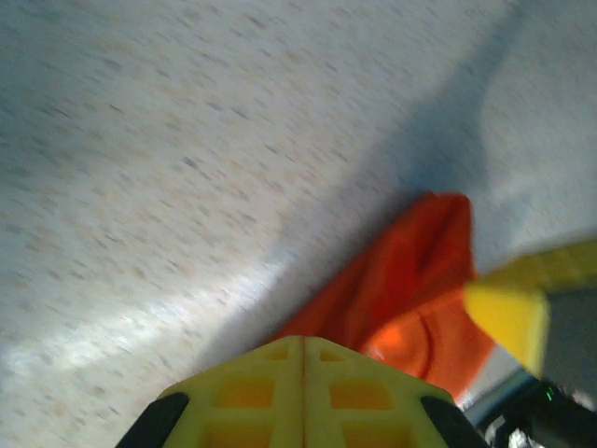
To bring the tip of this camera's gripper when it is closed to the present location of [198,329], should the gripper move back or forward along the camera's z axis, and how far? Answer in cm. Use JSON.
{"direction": "forward", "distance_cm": 8.1}

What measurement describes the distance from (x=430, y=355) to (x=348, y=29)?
19.0 centimetres

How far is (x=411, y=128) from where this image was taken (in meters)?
0.216

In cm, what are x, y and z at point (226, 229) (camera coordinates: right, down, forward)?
(-3.4, 0.3, 17.0)

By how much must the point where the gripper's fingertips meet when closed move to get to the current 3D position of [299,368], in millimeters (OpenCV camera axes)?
(-1, -5, -21)

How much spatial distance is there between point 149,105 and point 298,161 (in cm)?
7.3

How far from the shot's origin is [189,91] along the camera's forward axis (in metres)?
0.147

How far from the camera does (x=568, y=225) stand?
35.8 centimetres

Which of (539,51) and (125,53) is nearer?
(125,53)

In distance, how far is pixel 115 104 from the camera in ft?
0.442

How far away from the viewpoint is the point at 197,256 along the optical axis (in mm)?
165

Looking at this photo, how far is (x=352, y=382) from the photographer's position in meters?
0.070

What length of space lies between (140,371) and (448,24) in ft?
0.818

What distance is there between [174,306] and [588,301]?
16.7cm

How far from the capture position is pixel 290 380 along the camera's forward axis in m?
0.067

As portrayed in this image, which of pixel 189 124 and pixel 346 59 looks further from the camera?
pixel 346 59

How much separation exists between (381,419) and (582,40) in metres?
0.369

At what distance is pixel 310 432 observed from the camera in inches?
2.13

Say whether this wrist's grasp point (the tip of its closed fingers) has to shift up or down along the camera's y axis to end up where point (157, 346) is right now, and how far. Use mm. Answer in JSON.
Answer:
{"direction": "down", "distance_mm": 22}

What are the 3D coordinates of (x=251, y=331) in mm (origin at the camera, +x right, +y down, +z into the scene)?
(-25, 57, 190)

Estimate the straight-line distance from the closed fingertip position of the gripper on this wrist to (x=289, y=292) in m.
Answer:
0.104

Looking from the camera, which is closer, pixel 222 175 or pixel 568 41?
pixel 222 175

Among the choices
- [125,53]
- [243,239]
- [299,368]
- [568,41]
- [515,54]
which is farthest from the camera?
[568,41]

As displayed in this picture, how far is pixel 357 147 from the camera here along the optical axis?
0.652ft

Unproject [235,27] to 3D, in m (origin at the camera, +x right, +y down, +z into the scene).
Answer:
(-0.026, -0.082, 0.151)

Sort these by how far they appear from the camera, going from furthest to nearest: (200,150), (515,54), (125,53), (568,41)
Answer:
(568,41) → (515,54) → (200,150) → (125,53)

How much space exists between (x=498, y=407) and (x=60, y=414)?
39.5 cm
